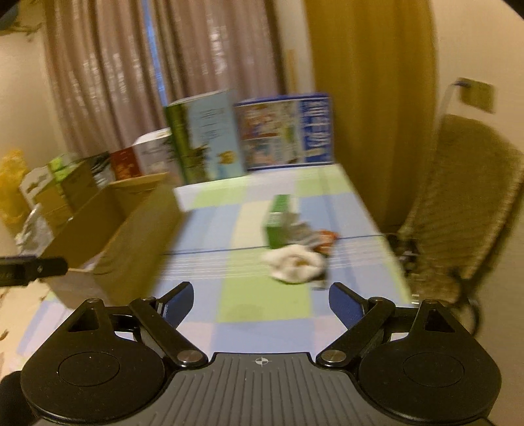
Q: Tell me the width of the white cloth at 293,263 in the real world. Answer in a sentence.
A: The white cloth at 293,263 is roughly 6.6 cm across.
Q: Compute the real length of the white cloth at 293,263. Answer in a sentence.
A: Lengthwise, the white cloth at 293,263 comes in at around 9.2 cm.
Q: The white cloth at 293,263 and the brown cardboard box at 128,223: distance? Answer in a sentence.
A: The direct distance between the white cloth at 293,263 and the brown cardboard box at 128,223 works out to 29.9 cm.
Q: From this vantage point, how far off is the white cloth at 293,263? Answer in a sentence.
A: From the lens, the white cloth at 293,263 is about 39.3 cm away.
